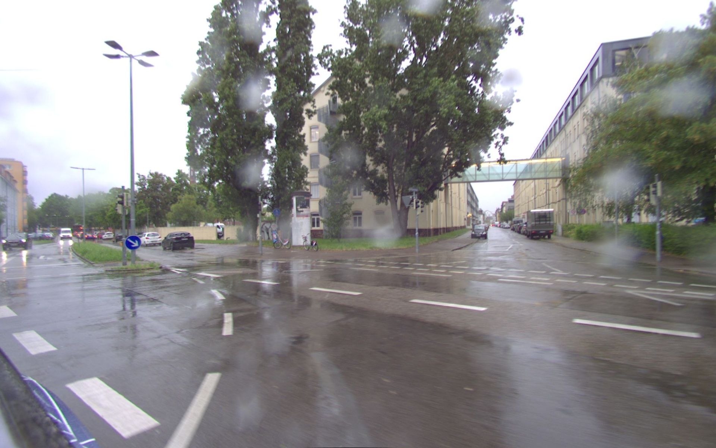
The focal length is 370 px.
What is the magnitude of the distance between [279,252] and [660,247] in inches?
857

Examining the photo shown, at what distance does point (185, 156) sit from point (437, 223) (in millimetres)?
30646

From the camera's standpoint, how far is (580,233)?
35.2 metres

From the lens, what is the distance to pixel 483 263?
15.5 metres

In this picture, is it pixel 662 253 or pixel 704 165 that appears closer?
pixel 704 165

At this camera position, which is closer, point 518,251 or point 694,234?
point 694,234

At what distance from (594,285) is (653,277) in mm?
14149

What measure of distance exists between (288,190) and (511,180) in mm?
39462

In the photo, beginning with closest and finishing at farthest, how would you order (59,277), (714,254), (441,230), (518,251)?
(59,277) < (714,254) < (518,251) < (441,230)

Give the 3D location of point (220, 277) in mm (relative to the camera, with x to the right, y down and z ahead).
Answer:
(-4522, 1806, 12742)

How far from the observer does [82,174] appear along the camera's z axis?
42.6 meters

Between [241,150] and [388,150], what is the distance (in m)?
13.1

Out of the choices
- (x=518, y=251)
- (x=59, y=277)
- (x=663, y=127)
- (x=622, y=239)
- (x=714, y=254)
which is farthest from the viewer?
(x=622, y=239)

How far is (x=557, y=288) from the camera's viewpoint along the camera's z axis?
29.8ft

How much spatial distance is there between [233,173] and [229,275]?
768 inches

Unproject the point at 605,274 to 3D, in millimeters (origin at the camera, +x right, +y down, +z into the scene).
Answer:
(7689, 1528, 11313)

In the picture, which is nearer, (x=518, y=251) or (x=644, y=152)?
(x=644, y=152)

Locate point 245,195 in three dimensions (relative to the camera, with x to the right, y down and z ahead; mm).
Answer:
(-9479, -2332, 33099)

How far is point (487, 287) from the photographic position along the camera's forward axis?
905cm

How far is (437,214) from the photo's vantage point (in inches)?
1889

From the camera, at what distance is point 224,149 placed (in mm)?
32783

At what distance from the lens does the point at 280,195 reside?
3326 centimetres

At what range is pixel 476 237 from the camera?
44.7m
